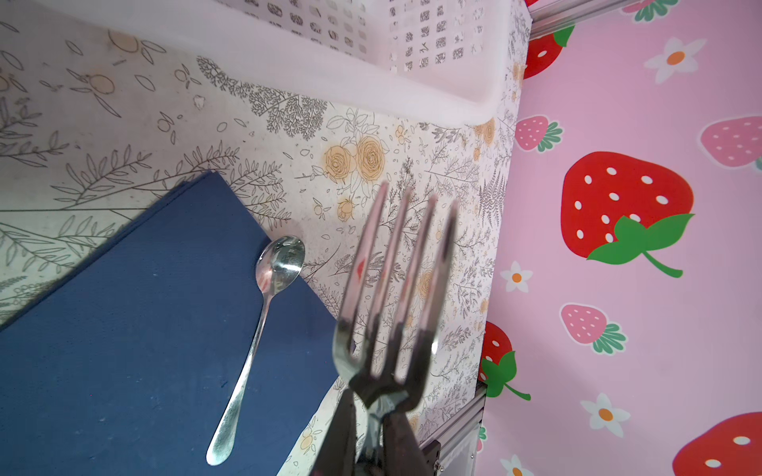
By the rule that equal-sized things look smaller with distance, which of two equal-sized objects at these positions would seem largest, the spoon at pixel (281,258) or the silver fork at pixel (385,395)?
the silver fork
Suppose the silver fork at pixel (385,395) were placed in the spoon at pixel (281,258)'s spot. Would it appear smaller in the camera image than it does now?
yes
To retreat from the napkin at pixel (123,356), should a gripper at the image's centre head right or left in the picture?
right
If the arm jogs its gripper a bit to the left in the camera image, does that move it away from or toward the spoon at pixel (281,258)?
toward
